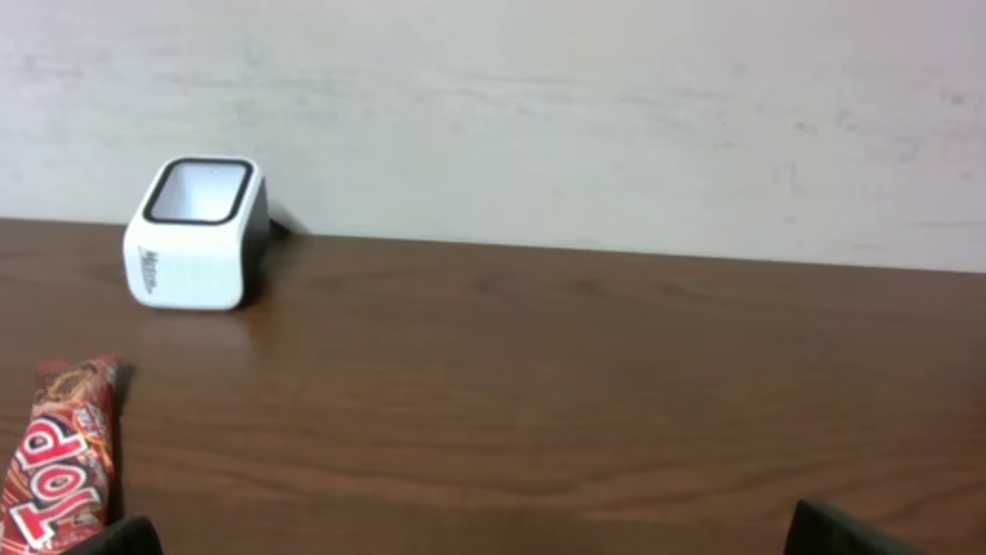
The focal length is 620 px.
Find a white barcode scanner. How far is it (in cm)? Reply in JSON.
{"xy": [197, 222], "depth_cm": 46.3}
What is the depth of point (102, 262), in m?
0.542
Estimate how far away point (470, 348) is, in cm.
44.8
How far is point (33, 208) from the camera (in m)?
0.613
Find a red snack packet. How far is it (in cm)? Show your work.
Pixel: (61, 468)
Edges: (10, 466), (108, 488)
Span in pixels = √((108 - 10)² + (488 - 466)²) = 100 px
True span ≈ 4.9 cm
Distance = focal length × true span / span in pixels = 620 × 4.9 / 100 = 30.4 cm
